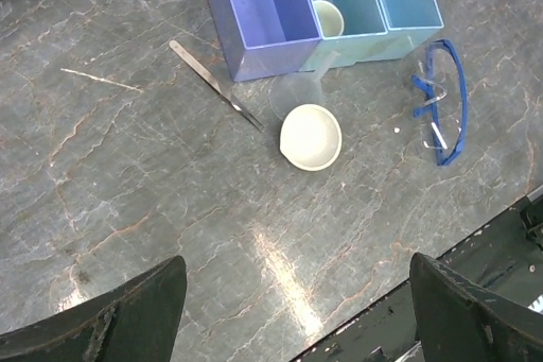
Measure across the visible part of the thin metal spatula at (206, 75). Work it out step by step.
Real span ≈ 12.2 cm
Endpoints: (170, 41), (263, 129)
Span in the image = sqrt((263 - 170)^2 + (129 - 41)^2) = 128 px
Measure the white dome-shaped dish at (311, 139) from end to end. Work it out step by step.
Real span ≈ 6.6 cm
Endpoints: (311, 104), (311, 170)
Span in the image = 170 - 104 = 66 px
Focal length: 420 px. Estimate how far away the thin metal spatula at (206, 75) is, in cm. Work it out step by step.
Distance = focal length * real span / span in the image = 420 * 12.2 / 128 = 40.0 cm
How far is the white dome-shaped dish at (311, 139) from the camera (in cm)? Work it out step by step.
Distance = focal length * real span / span in the image = 420 * 6.6 / 66 = 42.0 cm
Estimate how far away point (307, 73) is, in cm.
44.8
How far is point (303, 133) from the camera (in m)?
0.42
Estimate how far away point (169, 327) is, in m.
0.13
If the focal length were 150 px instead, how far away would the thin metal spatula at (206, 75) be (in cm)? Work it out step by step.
Distance = focal length * real span / span in the image = 150 * 12.2 / 128 = 14.3 cm
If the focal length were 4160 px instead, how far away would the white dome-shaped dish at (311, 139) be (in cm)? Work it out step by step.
Distance = focal length * real span / span in the image = 4160 * 6.6 / 66 = 416.0 cm
